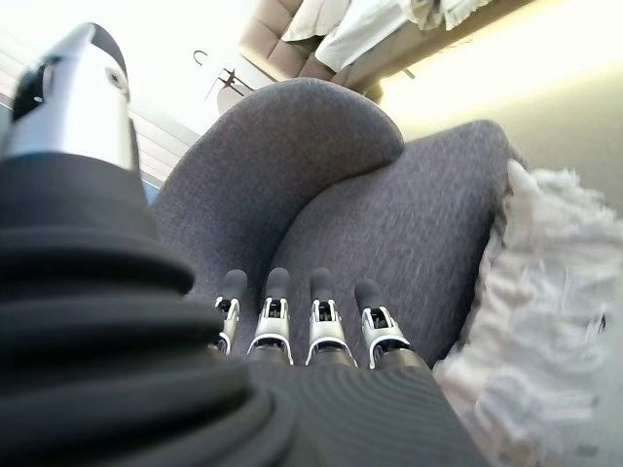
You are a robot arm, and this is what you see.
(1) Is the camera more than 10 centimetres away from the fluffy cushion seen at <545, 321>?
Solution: Yes
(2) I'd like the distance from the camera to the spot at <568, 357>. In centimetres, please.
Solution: 31.1 centimetres
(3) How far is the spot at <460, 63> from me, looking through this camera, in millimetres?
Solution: 1183 millimetres
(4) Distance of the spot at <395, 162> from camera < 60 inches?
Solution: Yes
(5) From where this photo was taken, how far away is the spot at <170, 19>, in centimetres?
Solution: 156.8 centimetres
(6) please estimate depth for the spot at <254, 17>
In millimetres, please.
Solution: 1762 millimetres
